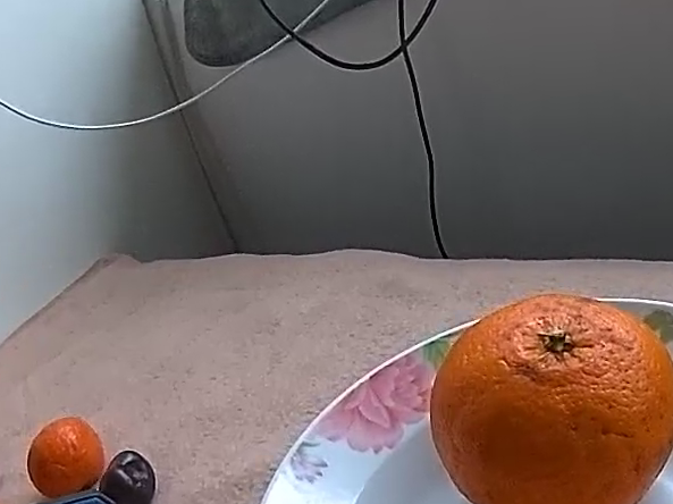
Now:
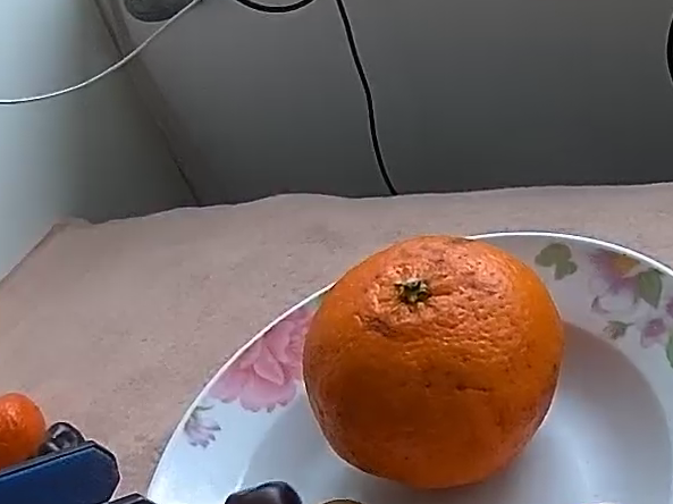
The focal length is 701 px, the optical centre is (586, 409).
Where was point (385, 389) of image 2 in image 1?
[531, 431]
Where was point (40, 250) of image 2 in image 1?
[83, 282]
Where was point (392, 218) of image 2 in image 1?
[468, 279]
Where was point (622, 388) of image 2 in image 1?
out of view
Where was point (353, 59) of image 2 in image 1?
[418, 123]
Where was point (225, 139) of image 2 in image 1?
[275, 191]
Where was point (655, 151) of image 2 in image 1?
out of view
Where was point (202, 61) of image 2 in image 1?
[260, 112]
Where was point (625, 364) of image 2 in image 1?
out of view
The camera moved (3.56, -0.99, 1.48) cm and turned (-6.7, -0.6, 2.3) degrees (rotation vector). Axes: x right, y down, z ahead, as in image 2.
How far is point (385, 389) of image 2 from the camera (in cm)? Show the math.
Same point in image 1: (531, 431)
Lens distortion: small
Corrected for the turn = (531, 431) rotated by (6.7, 0.6, -2.3) degrees = (538, 351)
Shift in x = 538 - 385 = 153 px
Pixels from centre = 538 - 586 = -48 px
Depth = (focal length * move right - pixels from centre * move ahead) / shift = (701 * 3.56 - (-48) * 1.48) / 153 = (2495.56 - (-71.04)) / 153 = 2566.6 / 153 = 16.8 cm
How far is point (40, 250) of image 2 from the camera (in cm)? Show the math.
Same point in image 1: (83, 282)
Lens distortion: too large to triangulate
Depth ≈ 41.7 cm
